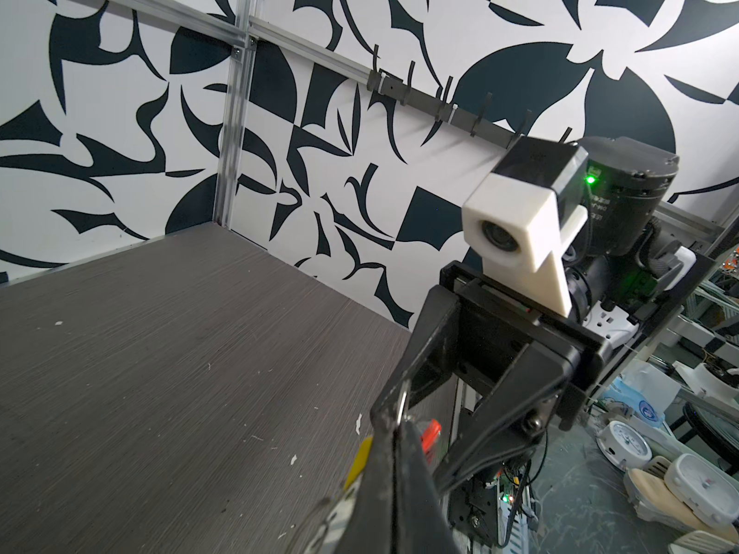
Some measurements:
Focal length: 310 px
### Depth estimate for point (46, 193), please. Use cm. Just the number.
53.2

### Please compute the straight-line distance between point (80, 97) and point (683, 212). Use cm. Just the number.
103.3

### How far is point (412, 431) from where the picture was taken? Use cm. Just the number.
8.5

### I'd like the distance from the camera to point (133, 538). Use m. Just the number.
0.332

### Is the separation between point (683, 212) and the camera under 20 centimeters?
no

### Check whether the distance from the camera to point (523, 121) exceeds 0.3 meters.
yes

